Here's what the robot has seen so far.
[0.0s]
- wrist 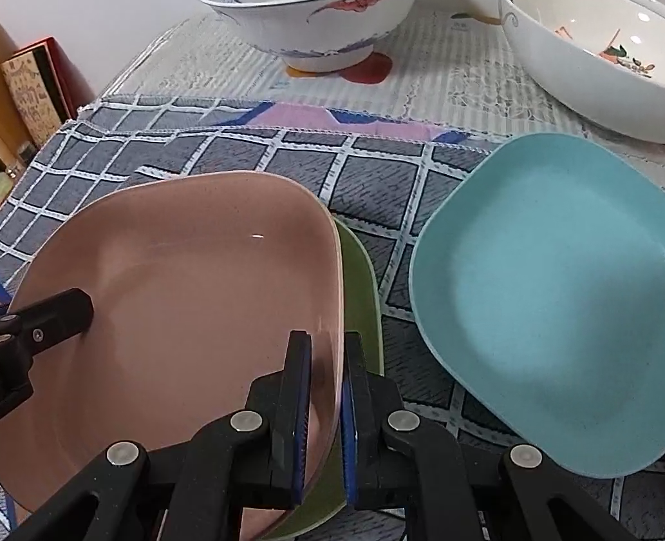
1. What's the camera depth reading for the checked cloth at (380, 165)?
Approximately 19.3 cm.
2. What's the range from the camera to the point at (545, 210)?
It's roughly 17.4 cm from the lens.
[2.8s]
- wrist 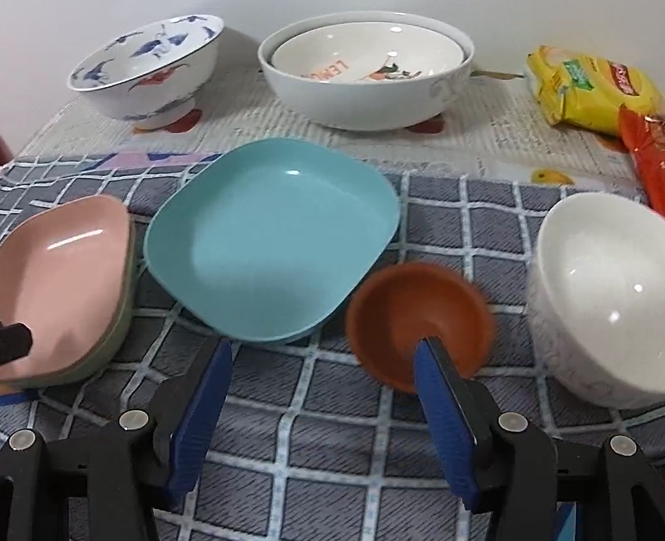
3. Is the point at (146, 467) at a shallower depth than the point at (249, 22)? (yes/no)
Yes
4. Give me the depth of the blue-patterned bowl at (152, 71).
That's 28.8 cm.
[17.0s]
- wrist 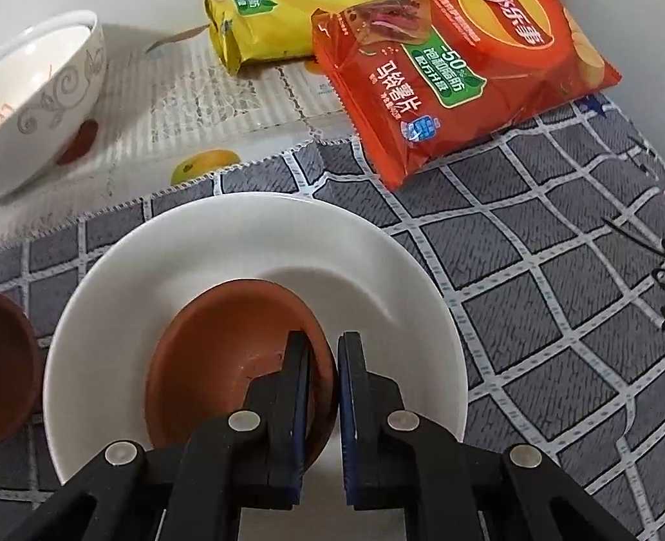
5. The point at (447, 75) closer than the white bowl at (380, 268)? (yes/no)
No
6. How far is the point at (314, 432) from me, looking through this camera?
The camera is 10.3 cm from the point at (314, 432).
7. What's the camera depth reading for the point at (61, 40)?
Roughly 23.9 cm.
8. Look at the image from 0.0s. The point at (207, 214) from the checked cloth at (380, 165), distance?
Around 8.8 cm, point to point.
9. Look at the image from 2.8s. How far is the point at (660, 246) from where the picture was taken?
Approximately 17.8 cm.
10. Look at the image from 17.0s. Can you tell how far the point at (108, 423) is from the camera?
Somewhere near 10.6 cm.
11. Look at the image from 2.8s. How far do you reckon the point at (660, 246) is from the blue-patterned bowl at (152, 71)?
That's roughly 40.4 cm.
